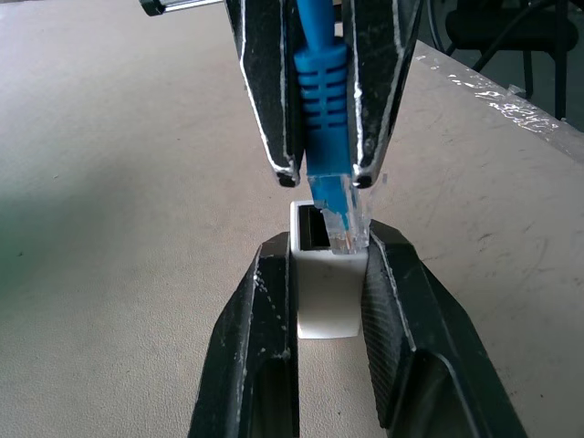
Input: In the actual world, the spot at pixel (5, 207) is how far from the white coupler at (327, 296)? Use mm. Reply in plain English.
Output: Roughly 146 mm.
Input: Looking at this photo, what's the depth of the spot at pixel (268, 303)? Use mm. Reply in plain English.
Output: It's about 66 mm away.
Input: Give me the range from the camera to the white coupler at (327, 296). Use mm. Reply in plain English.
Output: The camera is 91 mm from the white coupler at (327, 296).
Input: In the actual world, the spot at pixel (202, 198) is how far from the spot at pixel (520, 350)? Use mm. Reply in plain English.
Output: 121 mm
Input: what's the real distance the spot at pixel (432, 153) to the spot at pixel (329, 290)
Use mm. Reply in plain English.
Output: That's roughly 103 mm.
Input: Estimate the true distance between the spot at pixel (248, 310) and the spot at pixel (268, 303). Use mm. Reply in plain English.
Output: Approximately 4 mm.
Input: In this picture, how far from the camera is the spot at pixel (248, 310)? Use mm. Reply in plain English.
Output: The spot at pixel (248, 310) sits about 65 mm away.
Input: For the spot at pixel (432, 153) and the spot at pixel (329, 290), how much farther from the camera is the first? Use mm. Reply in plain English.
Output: The spot at pixel (432, 153) is farther by 74 mm.
